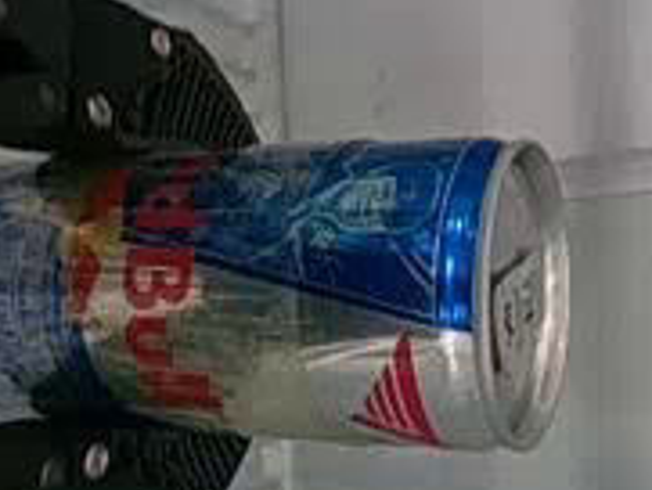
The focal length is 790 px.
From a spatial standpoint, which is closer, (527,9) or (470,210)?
(470,210)

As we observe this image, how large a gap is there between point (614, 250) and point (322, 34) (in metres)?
0.141

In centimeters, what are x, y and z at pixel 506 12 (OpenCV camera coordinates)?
(6.4, -8.4, 27.7)

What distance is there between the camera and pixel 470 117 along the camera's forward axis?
0.283 meters

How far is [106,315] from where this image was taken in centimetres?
14.5

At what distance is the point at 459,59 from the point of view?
11.24 inches

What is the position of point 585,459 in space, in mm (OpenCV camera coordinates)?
(90, 76, 262)

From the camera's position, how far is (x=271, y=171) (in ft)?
0.460

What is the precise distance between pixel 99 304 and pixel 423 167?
0.200 feet

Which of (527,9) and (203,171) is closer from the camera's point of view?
(203,171)

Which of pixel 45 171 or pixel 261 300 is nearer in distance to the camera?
pixel 261 300

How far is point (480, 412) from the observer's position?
4.73 inches

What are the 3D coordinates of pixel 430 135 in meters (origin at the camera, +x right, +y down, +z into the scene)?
(0.039, -0.041, 0.291)

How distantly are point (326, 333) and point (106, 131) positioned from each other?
54 millimetres

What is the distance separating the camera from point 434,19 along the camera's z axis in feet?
0.956

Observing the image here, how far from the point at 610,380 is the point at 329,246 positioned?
0.562 feet

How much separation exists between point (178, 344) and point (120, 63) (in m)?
0.051

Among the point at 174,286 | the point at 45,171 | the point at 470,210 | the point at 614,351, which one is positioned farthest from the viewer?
the point at 614,351

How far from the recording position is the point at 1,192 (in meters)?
0.163

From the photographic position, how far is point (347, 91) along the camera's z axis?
30.8 cm

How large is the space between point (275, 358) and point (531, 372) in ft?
0.148

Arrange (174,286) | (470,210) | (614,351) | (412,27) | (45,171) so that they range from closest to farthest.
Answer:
(470,210), (174,286), (45,171), (614,351), (412,27)

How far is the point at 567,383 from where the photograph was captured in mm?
266
